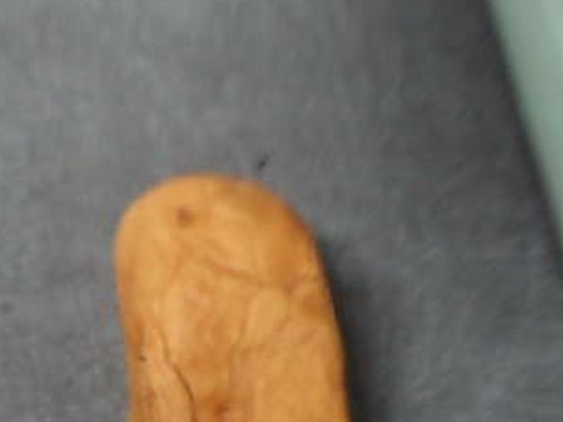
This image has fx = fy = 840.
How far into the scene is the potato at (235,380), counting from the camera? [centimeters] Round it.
The z-distance from the camera to the potato at (235,380) is 17 centimeters.
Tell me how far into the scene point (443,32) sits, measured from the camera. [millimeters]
Relative to the camera, point (443,32) sits at a depth of 265 millimeters.
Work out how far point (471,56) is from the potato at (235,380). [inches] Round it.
In the real scene, point (471,56) and the potato at (235,380) are separated by 5 inches, point to point.
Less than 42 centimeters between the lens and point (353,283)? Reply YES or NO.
YES
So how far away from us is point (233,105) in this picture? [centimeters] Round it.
Along the camera's viewing axis, point (233,105) is 25 centimeters out.
